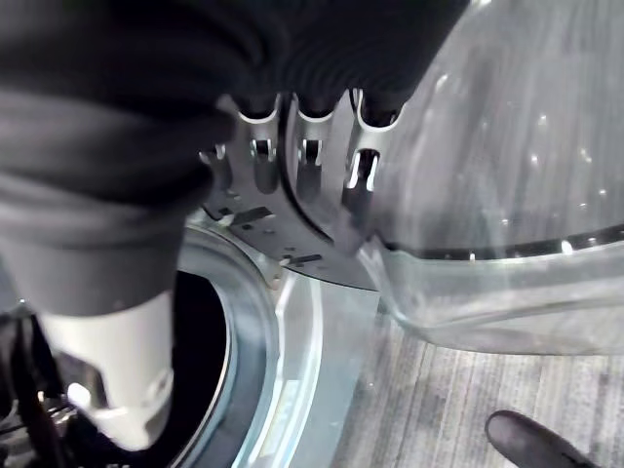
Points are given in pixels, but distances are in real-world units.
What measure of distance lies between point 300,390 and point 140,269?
40.4cm

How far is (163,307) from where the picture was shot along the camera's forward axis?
7.6cm

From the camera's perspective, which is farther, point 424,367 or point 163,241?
point 424,367

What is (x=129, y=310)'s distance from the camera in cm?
6.9

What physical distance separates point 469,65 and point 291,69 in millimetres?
172

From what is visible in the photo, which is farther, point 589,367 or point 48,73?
point 589,367

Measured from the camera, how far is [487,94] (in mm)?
189

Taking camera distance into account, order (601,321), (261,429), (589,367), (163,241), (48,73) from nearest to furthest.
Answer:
(48,73)
(163,241)
(601,321)
(261,429)
(589,367)

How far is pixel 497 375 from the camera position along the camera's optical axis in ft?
2.072

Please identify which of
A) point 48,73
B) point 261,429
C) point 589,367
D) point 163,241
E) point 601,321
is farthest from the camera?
point 589,367

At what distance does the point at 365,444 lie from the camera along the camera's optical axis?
23.14 inches

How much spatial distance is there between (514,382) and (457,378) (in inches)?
4.21

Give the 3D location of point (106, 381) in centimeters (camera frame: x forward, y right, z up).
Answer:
(7.7, -5.0, -3.3)

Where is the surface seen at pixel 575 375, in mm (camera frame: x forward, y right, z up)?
(580, 515, -237)

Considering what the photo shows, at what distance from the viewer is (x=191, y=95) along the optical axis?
0.176 feet

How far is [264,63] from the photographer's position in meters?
0.061

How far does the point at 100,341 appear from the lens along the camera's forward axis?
0.229ft

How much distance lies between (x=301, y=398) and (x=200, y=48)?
1.443 ft

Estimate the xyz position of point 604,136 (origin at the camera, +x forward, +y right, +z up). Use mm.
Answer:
(173, 171, 66)

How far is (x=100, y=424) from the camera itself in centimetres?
8.5

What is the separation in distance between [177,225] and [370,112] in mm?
79

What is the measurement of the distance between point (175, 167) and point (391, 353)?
678 mm

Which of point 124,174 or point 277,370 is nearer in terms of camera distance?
point 124,174
